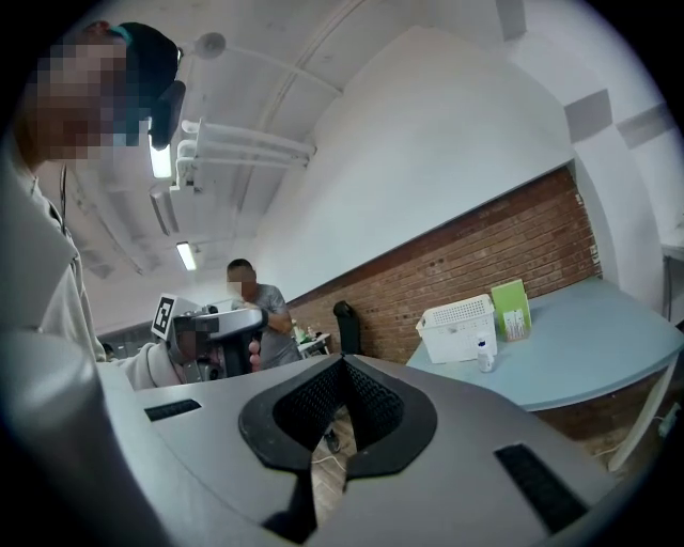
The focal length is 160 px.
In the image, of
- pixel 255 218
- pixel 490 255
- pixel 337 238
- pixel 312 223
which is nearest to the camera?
pixel 490 255

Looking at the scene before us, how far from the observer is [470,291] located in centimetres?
93.2

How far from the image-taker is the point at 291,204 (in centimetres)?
197.4

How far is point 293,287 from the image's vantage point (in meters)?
2.363

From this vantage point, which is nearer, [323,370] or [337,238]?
[323,370]

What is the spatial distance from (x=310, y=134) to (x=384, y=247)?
5.235 feet

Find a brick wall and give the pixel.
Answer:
(501,246)

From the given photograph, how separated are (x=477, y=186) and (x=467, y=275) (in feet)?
1.870

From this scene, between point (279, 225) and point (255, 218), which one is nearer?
point (279, 225)

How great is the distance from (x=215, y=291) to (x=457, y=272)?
4.837 metres

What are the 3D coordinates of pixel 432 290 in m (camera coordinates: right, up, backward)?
(0.690, -0.117, -1.134)

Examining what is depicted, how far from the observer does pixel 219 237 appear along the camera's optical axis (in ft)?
8.628

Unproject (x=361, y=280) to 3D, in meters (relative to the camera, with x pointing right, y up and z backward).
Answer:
(0.198, -0.057, -1.611)

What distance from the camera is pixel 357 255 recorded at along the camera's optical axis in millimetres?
1399

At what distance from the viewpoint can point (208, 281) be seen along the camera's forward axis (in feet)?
11.375

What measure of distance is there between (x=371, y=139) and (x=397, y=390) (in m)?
1.524

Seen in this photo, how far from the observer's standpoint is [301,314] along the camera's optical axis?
2651 millimetres

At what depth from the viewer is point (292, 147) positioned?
138.7cm
